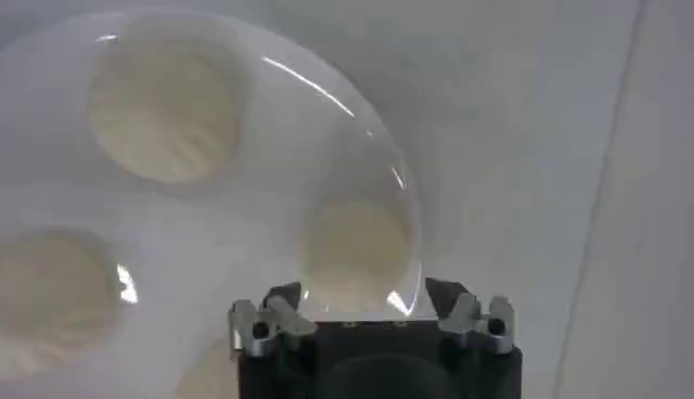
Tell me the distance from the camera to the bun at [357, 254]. 266mm
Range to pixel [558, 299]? 332mm
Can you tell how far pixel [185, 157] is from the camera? 227mm
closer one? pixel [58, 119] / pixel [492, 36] Pixel [58, 119]
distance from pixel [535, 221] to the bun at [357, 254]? 171mm
